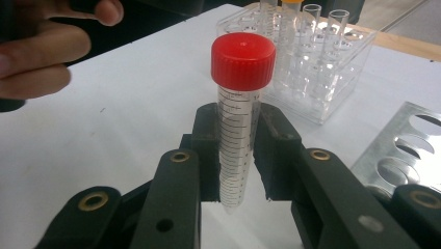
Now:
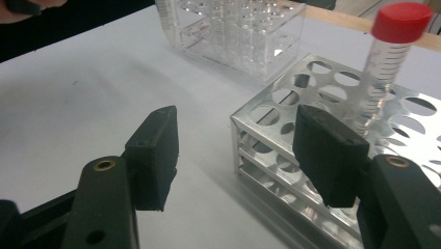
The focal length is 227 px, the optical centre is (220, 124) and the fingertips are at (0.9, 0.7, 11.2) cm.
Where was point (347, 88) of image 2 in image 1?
out of view
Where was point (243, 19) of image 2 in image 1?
[303, 48]
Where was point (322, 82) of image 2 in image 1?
out of view
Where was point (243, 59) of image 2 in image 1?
[295, 92]
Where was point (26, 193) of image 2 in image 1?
out of view
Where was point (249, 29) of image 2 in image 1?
[309, 61]
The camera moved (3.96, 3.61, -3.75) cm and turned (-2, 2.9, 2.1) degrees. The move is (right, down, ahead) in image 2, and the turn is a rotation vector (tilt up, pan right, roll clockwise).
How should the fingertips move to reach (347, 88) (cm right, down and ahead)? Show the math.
Match in image 1: out of view, so can't triangulate
Estimated depth ~ 15.9 cm
Right of the camera = (x - centre x) * depth / focal length = (347 - 220) * 15.9 / 227 = 8.9 cm
Down from the camera = (y - centre y) * depth / focal length = (88 - 124) * 15.9 / 227 = -2.5 cm
Offset = (right, down, depth) - fingertips = (8.9, -2.5, 15.9) - (0.9, 0.7, 11.2) = (8.0, -3.2, 4.7) cm
If I closed now, would that point be between the fingertips? no
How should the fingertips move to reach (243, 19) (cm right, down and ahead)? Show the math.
Match in image 1: (303, 48)
Lens distortion: small
Corrected for the turn = (303, 48) rotated by (2, -2.9, -2.1) degrees = (288, 38)
Shift in x = 288 - 243 = 45 px
Pixels from centre = 288 - 220 = 68 px
Depth = (focal length * move right - pixels from centre * move ahead) / shift = (227 * 3.96 - 68 * (-3.75)) / 45 = (898.92 - (-255)) / 45 = 1153.92 / 45 = 25.6 cm
Right of the camera ~ 2.7 cm
Down from the camera ~ -12.0 cm
Offset = (right, down, depth) - fingertips = (2.7, -12.0, 25.6) - (0.9, 0.7, 11.2) = (1.8, -12.7, 14.4) cm
If I closed now, would that point be between the fingertips? no
